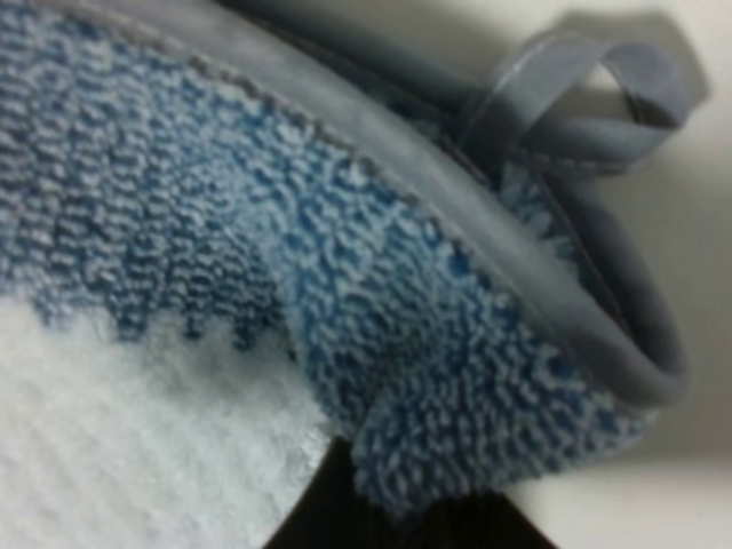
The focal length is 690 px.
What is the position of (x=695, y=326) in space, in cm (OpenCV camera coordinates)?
(5.0, 0.8, 10.7)

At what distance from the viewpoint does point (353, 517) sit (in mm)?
81

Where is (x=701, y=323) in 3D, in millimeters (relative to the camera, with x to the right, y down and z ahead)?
(50, 7, 106)

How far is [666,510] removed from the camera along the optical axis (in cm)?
12.5

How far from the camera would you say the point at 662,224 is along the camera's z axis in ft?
0.332

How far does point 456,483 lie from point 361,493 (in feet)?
0.040

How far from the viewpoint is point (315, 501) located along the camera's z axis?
0.086 meters

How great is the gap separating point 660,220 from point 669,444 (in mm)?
41

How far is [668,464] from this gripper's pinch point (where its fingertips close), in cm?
4.9

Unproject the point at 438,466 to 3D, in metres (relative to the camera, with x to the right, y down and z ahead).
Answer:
(0.009, 0.025, 0.092)

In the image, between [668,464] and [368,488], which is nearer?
[368,488]

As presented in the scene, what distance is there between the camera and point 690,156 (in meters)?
0.097

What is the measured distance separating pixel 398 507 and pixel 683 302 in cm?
5.3

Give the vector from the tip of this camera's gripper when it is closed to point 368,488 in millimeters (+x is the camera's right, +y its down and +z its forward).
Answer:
(-2, -3, -33)

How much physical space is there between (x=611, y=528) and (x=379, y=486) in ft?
0.202

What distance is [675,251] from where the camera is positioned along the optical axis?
102mm

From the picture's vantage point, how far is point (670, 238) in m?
0.102

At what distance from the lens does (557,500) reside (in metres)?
0.127

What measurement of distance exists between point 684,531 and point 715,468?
15mm

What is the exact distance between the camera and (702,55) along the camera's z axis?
9.1 cm
